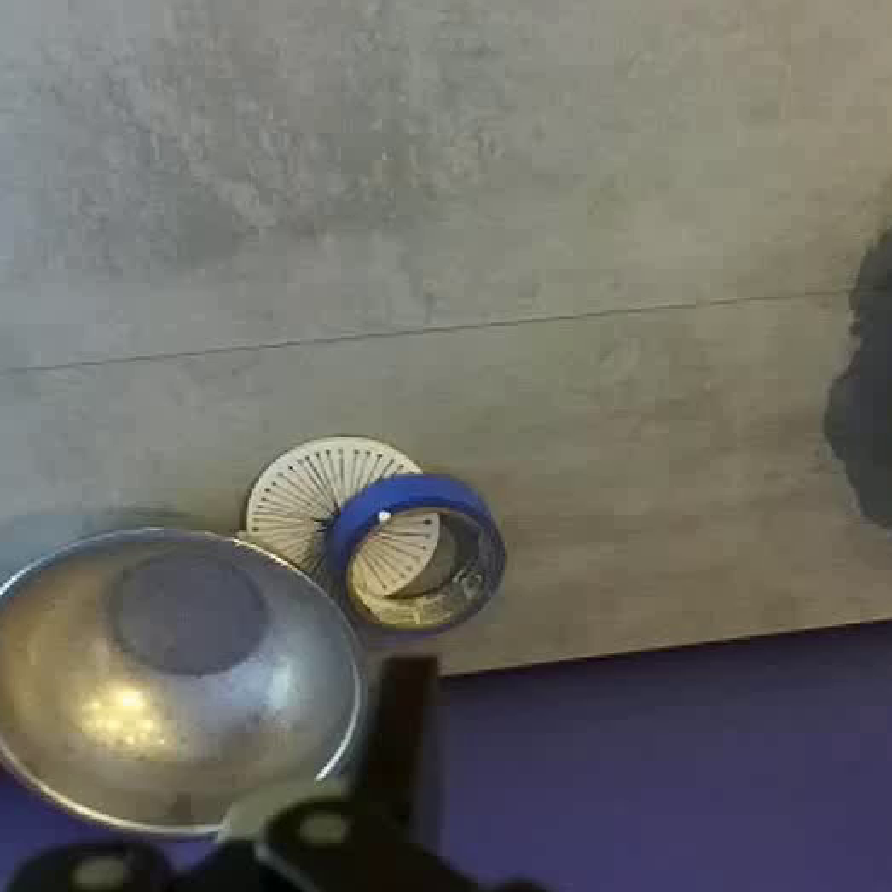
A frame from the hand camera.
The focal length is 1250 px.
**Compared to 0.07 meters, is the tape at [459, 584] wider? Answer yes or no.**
yes

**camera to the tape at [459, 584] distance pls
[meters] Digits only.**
0.718

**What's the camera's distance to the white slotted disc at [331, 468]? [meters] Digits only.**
0.669

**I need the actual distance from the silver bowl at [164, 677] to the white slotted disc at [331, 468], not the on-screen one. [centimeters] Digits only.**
16.0

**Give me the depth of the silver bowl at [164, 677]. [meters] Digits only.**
0.711

